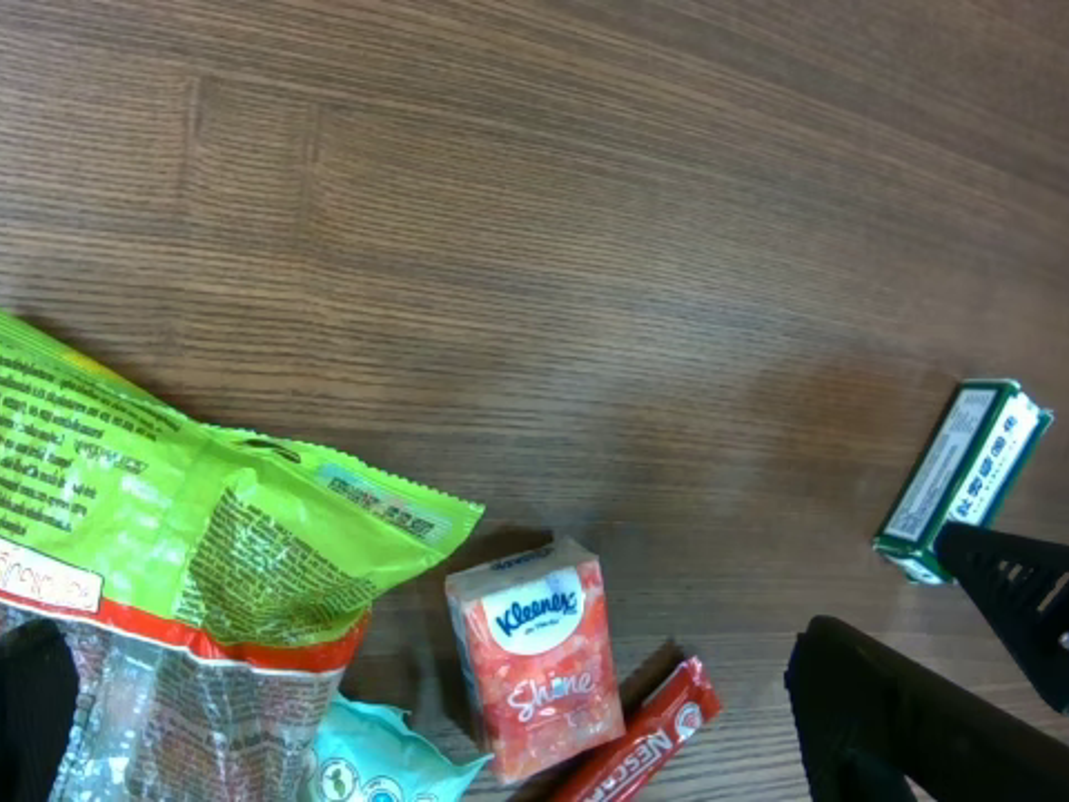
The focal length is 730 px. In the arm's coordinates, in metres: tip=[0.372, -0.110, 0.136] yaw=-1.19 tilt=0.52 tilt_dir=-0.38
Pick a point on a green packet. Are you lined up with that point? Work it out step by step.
Green packet: pixel (203, 535)
Spot straight below the gripper: (285, 491)
Offset right in the picture ≈ -0.021 m
Offset up in the picture ≈ -0.009 m
Picture right, in the arm's axes = (cos(yaw), sin(yaw)) = (cos(-1.19), sin(-1.19)) = (0.372, -0.928)
Picture up, in the arm's axes = (-sin(yaw), cos(yaw)) = (0.928, 0.372)
Move = offset right × picture right + offset up × picture up = -0.021 × (0.372, -0.928) + (-0.009) × (0.928, 0.372) = (-0.016, 0.016) m
Target = tip + move = (0.372, -0.110) + (-0.016, 0.016) = (0.356, -0.094) m
Length of the move = √((-0.016)² + 0.016²) = 0.023 m
Lined up (within 0.02 m)? 0.023 ≥ 0.02, so no
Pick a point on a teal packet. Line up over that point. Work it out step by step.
Teal packet: pixel (377, 765)
Spot straight below the gripper: (285, 491)
Offset right in the picture ≈ 0.032 m
Offset up in the picture ≈ -0.095 m
Picture right, in the arm's axes = (cos(yaw), sin(yaw)) = (cos(-1.19), sin(-1.19)) = (0.372, -0.928)
Picture up, in the arm's axes = (-sin(yaw), cos(yaw)) = (0.928, 0.372)
Move = offset right × picture right + offset up × picture up = 0.032 × (0.372, -0.928) + (-0.095) × (0.928, 0.372) = (-0.076, -0.065) m
Target = tip + move = (0.372, -0.110) + (-0.076, -0.065) = (0.296, -0.175) m
Length of the move = √((-0.076)² + (-0.065)²) = 0.100 m
Lined up to begin with (within 0.02 m)? 0.100 ≥ 0.02, so no
